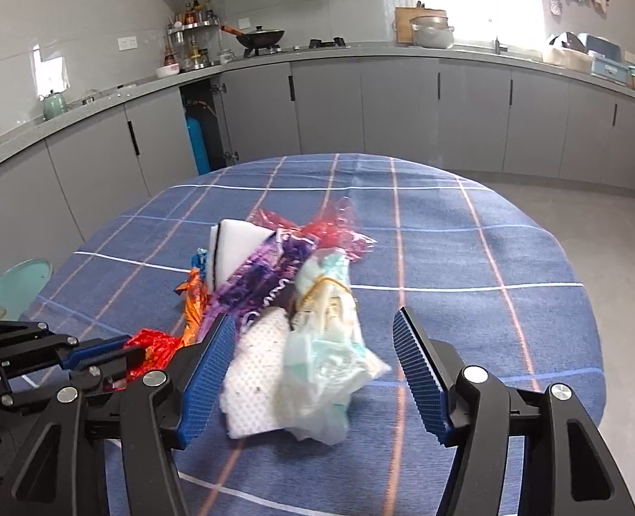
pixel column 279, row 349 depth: 7.8 in
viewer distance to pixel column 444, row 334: 8.5 in
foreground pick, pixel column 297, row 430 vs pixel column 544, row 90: pixel column 297, row 430
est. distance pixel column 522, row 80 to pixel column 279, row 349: 74.4 in
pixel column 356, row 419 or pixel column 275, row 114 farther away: pixel column 275, row 114
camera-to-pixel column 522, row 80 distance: 50.2 in
